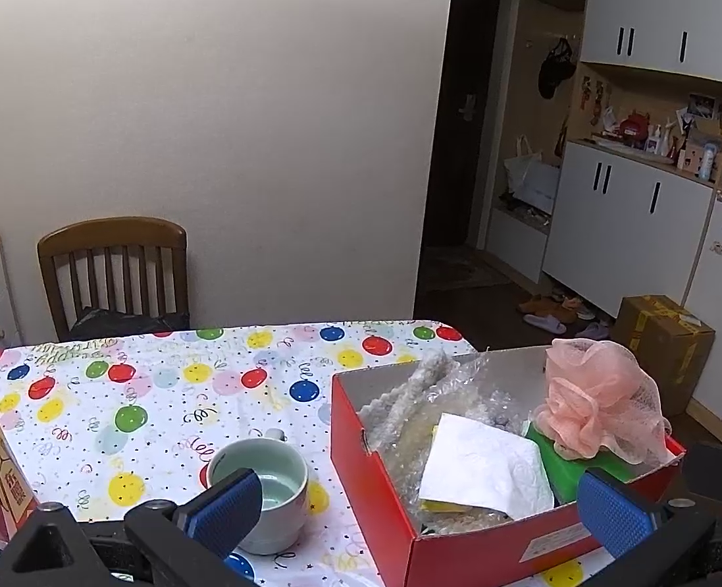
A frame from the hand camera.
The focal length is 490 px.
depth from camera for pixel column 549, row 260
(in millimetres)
Roughly 2583 millimetres.
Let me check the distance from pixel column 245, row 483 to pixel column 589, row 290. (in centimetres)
Roughly 246.0 centimetres.
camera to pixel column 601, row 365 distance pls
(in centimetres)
Roughly 35.4 centimetres.
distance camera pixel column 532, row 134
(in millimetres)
Roughly 2876 millimetres.
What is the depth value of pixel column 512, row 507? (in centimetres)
Roughly 32.9 centimetres.
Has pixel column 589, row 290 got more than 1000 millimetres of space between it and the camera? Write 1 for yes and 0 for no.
1
